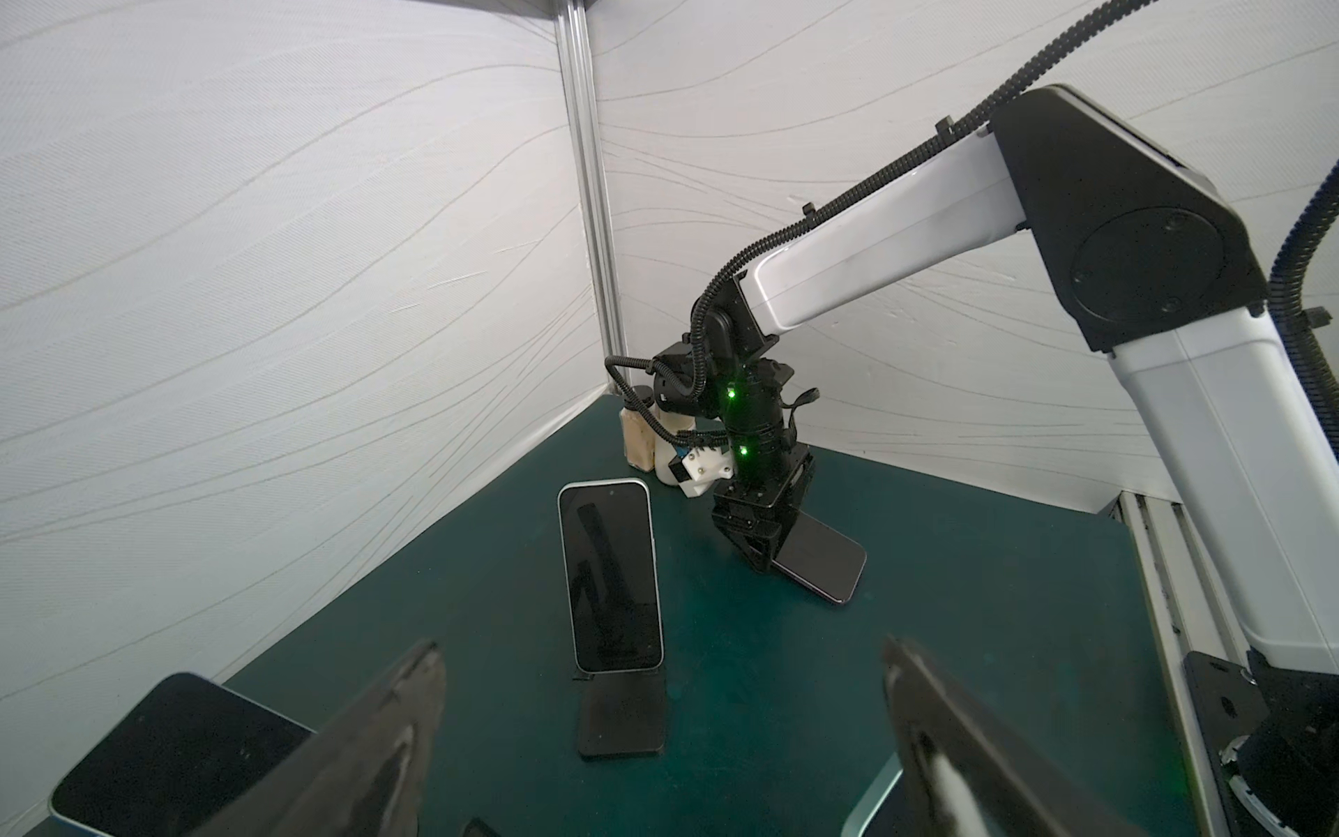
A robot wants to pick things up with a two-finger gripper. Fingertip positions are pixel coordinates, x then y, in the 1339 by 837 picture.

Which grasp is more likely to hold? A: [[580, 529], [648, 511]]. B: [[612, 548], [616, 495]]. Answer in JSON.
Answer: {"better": "B", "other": "finger_hits_object"}

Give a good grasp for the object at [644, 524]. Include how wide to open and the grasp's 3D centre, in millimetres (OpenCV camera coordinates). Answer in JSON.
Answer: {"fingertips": [[553, 526], [659, 507]], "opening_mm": 85, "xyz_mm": [-44, 86, 374]}

